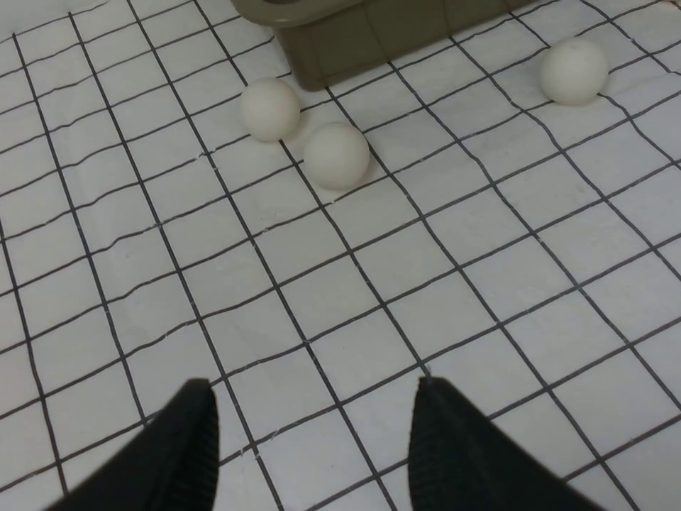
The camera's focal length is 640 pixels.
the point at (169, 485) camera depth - 8 cm
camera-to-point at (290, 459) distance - 32 cm
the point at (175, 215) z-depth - 40 cm
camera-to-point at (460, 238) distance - 38 cm
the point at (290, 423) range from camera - 33 cm
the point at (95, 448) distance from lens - 33 cm
